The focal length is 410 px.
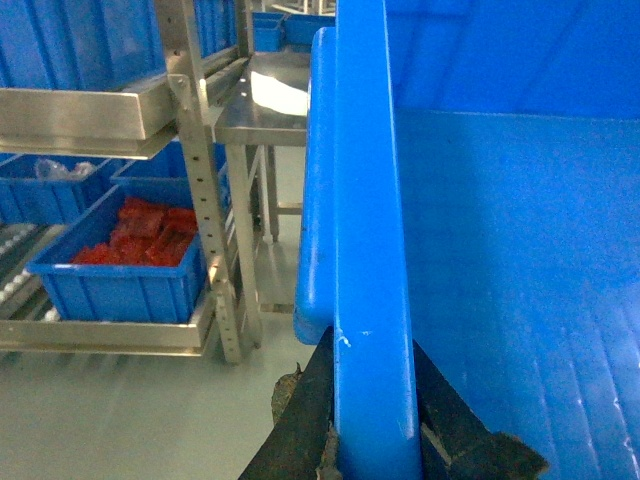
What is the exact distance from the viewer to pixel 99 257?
3.278 ft

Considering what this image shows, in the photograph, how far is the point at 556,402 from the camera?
22.3cm

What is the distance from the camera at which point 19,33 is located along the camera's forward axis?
1.808 ft

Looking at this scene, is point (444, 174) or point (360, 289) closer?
point (360, 289)

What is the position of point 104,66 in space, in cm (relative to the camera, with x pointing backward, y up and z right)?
(-65.4, 29.6, -36.7)

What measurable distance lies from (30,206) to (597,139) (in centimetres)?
147.7

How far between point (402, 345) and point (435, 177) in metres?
0.225

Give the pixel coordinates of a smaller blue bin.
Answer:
(121, 271)

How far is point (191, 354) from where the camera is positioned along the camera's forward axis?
966mm

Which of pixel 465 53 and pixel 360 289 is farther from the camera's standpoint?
pixel 465 53

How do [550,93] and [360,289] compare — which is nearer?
[360,289]

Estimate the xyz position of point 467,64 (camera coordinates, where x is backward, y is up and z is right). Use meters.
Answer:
(-0.273, 0.125, 0.094)

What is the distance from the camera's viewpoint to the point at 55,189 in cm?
122.0

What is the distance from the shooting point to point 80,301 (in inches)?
35.78

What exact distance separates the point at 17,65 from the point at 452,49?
630mm

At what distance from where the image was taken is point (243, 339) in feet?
3.911

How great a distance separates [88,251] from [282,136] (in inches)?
23.19

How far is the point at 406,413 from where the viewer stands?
2.93 inches
